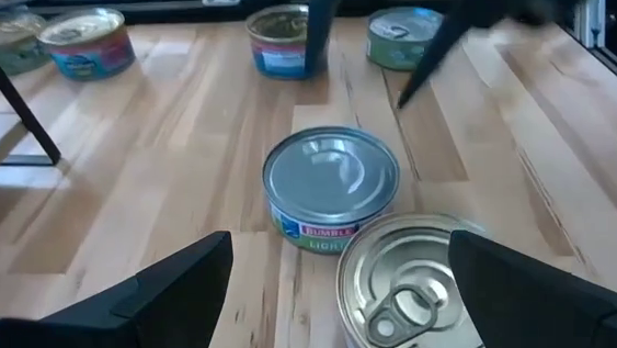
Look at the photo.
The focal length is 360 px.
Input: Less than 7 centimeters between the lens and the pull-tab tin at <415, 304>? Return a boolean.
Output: False
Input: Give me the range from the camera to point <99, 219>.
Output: About 24.4 centimeters from the camera.
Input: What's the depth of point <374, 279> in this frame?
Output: 15.8 centimeters, roughly.
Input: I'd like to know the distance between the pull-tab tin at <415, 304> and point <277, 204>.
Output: Roughly 9.2 centimeters in a straight line.
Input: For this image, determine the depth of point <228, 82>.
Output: Roughly 36.6 centimeters from the viewpoint.
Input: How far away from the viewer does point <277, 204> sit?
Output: Around 20.4 centimeters.
